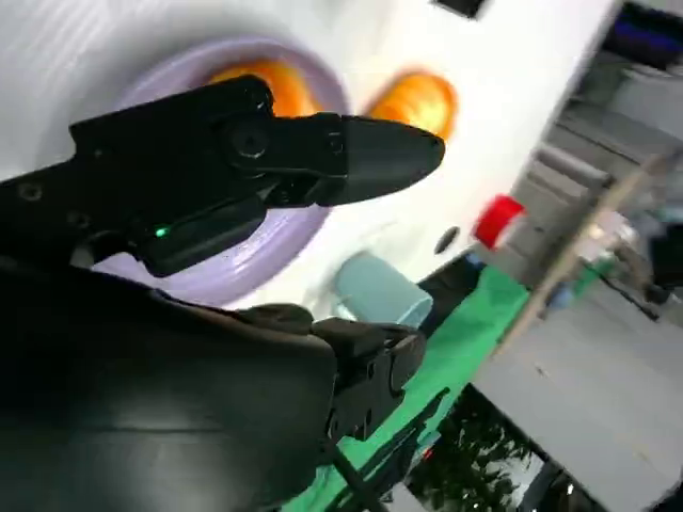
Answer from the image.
In this picture, how far from the camera is the plate located at x=268, y=251? Say it as you would aloud.
Thirty-four centimetres.
Find the depth of the spot at pixel x=668, y=412. Say it as you would aloud.
Two hundred nine centimetres.
Is the spot at pixel x=202, y=59 more distant from the camera than 10 centimetres? Return a boolean.
True
What's the camera's distance to the spot at pixel x=631, y=345? Say it as you would aloud.
Two hundred thirty-two centimetres.
Depth of the spot at pixel x=287, y=286 from the viewer? Say it as you would aloud.
Forty-two centimetres.
Say which is more distant from the camera: the spot at pixel x=537, y=339 or the spot at pixel x=266, y=41.
The spot at pixel x=537, y=339.
How far from the camera would you say the spot at pixel x=599, y=313 is? Say it as you would aloud.
Two hundred forty-four centimetres.
